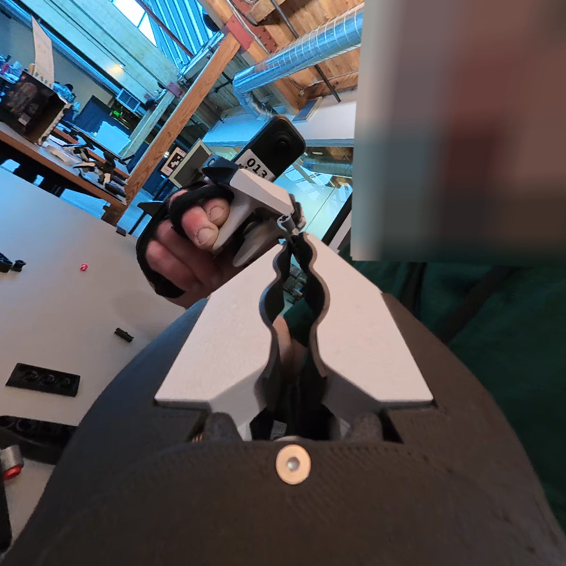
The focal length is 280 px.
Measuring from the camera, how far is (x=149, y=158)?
355.5 centimetres

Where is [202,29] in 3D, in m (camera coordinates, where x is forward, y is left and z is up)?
(4.101, 1.204, 3.836)

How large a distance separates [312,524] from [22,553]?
45mm

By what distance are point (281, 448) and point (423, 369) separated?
4.0 centimetres

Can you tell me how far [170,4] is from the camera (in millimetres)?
4158

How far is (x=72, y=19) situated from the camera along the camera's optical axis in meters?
4.916

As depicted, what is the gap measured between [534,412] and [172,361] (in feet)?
0.838

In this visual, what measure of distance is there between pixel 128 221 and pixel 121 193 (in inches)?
104.62

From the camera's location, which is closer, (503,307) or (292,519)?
(292,519)

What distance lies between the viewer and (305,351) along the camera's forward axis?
1.321ft

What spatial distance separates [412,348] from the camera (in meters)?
0.075

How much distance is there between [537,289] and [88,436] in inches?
12.14

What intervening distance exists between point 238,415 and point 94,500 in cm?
3.0

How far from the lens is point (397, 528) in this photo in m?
0.043

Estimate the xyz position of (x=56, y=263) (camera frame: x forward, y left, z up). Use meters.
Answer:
(0.300, 0.234, 0.022)

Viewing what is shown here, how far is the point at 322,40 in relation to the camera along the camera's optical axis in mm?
2287

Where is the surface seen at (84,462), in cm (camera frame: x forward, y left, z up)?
(5.7, 3.7, -3.4)

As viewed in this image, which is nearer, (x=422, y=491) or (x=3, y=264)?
(x=422, y=491)

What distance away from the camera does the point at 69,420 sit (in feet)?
0.523

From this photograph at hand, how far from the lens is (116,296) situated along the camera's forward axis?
0.318 m

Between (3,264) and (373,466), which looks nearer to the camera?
(373,466)
